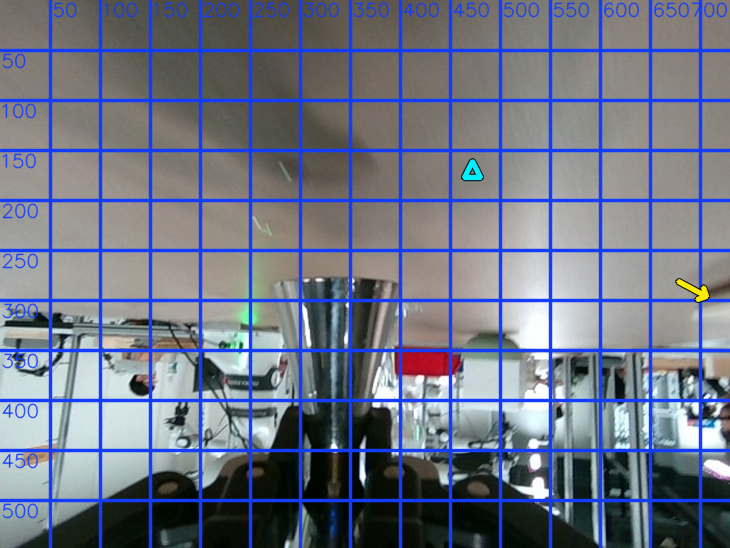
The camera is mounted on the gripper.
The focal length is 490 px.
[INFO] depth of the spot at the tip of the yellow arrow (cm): 36
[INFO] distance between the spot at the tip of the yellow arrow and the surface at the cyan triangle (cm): 32
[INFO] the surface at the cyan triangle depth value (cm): 14
